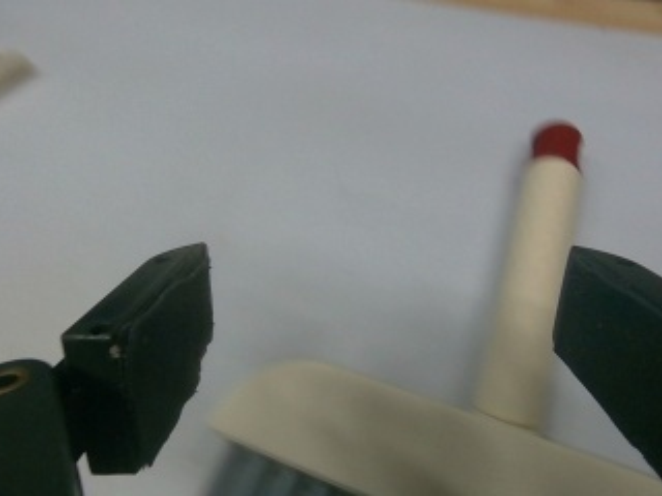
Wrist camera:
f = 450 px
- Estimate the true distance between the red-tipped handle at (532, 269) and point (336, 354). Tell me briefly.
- The red-tipped handle at (532, 269) and point (336, 354) are 9 cm apart.
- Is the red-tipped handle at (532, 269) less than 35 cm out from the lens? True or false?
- True.
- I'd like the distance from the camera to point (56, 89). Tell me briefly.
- The range from the camera to point (56, 89) is 30 cm.
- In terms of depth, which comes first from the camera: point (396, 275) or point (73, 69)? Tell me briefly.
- Comparing how far point (396, 275) and point (73, 69) are from the camera, the nearer is point (396, 275).
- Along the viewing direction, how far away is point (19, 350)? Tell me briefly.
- The camera is separated from point (19, 350) by 18 cm.
